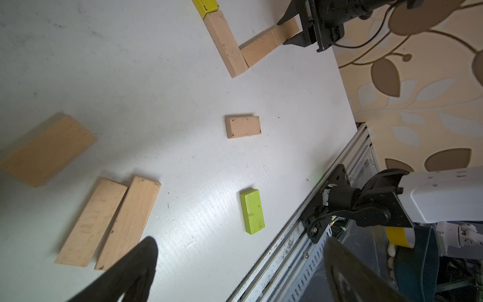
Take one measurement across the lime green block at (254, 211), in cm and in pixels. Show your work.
Physical size ≈ 3.2 cm
Edge pixels: (243, 213), (262, 210)
Size in the image = √((262 - 243)² + (213 - 210)²) = 19 px
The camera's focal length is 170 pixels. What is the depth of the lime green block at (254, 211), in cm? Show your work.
Distance from the camera = focal length × physical size / size in the image = 170 × 3.2 / 19 = 28.6 cm
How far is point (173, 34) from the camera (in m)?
0.227
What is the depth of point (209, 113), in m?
0.248
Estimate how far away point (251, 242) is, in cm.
27.4
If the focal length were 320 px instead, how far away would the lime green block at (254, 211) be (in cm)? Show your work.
Distance from the camera = focal length × physical size / size in the image = 320 × 3.2 / 19 = 53.9 cm
